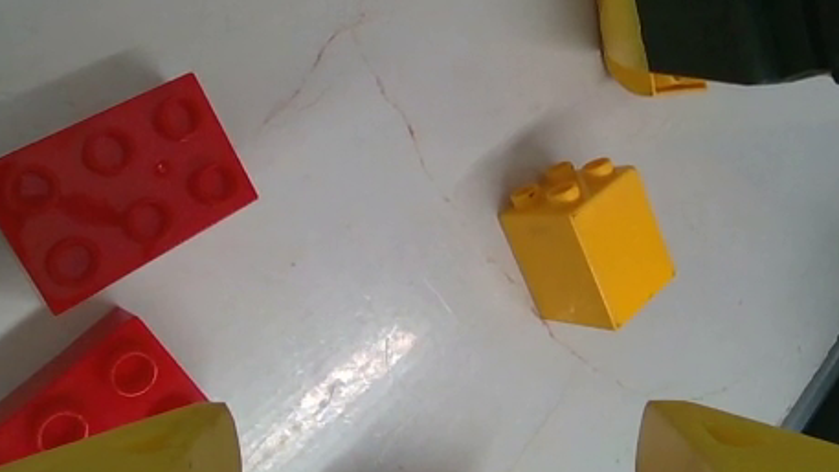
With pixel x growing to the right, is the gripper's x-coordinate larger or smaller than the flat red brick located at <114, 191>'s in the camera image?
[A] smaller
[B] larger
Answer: [B] larger
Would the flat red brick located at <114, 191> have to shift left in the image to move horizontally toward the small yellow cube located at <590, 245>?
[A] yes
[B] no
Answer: [B] no
